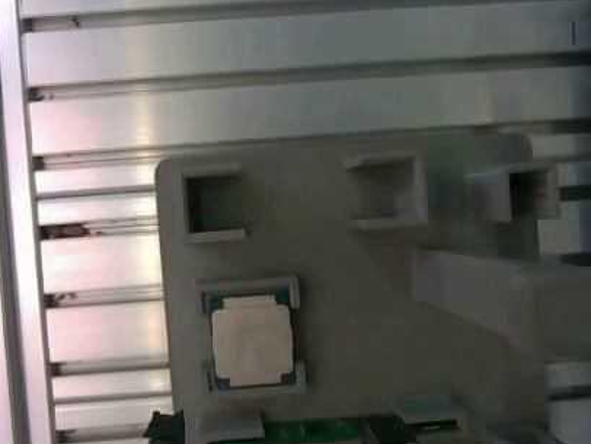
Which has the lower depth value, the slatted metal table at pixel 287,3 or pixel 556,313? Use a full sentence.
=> Between the slatted metal table at pixel 287,3 and pixel 556,313, the one more in the foreground is pixel 556,313.
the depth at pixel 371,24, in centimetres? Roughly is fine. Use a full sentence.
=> The estimated depth of pixel 371,24 from the camera is 34 centimetres.
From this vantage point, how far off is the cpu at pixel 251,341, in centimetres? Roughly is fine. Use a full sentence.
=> The distance from the camera to the cpu at pixel 251,341 is 31 centimetres.
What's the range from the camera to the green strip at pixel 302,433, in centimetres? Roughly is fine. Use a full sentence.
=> The range from the camera to the green strip at pixel 302,433 is 32 centimetres.
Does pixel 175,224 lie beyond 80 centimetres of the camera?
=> No.
